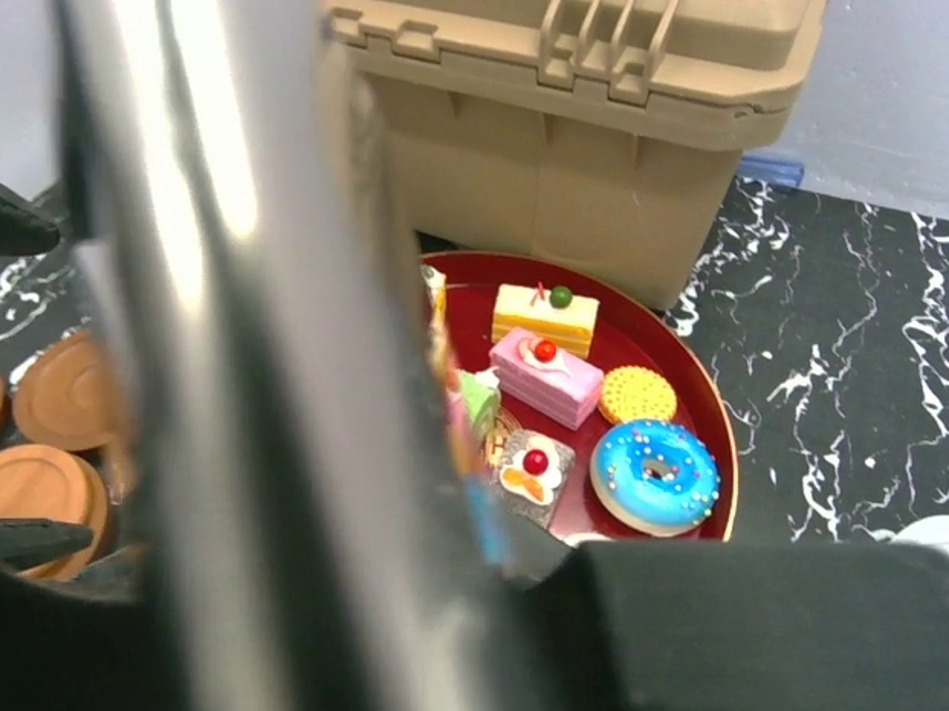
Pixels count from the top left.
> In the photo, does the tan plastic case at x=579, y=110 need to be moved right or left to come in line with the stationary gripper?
Left.
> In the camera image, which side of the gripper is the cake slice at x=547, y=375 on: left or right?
Right.
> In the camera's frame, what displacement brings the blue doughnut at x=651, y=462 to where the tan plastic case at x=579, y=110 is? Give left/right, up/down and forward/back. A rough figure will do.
Left by 4 cm, up by 19 cm and back by 1 cm.
